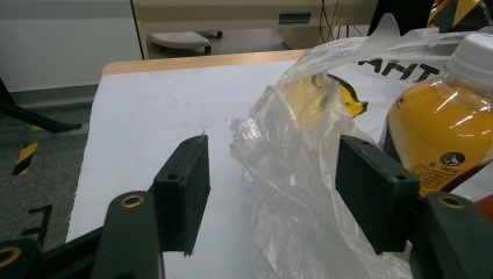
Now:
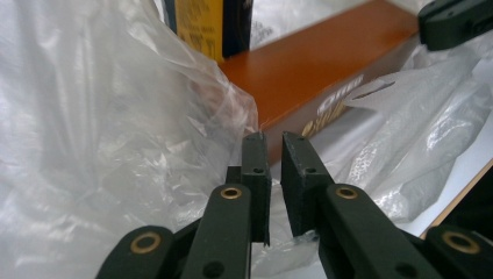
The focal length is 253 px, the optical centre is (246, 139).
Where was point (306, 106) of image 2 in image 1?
out of view
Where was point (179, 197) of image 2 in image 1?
out of view
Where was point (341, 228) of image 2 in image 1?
on the gripper
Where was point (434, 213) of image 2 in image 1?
out of view
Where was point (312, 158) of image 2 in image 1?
on the gripper
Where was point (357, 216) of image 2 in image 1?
on the gripper
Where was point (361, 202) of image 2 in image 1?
on the gripper
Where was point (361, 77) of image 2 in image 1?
out of view
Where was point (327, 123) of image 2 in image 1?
out of view
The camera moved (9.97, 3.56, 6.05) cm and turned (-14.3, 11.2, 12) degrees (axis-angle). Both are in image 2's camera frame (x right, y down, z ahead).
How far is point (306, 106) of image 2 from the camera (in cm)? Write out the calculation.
Match in image 1: out of view, so can't triangulate
Depth ≈ 12.3 cm
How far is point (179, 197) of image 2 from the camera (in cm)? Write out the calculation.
Match in image 1: out of view, so can't triangulate
Depth ≈ 12.5 cm
